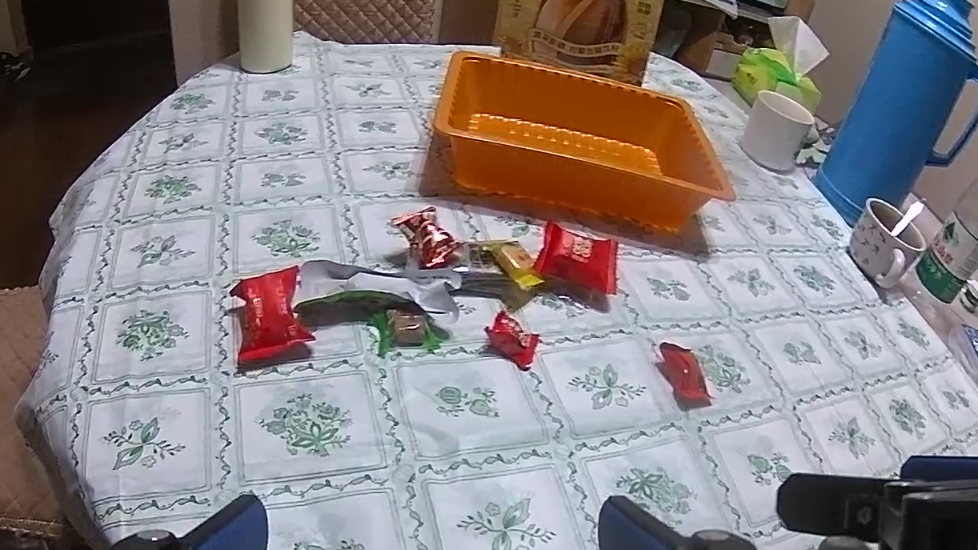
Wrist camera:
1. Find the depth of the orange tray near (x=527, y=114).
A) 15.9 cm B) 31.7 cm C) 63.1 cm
C)
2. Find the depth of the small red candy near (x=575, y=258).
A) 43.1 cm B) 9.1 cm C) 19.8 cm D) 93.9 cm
A)
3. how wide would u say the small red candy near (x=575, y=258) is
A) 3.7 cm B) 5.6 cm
A)
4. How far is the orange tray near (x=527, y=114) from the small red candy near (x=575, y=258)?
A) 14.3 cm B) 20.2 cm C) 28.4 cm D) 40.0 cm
C)
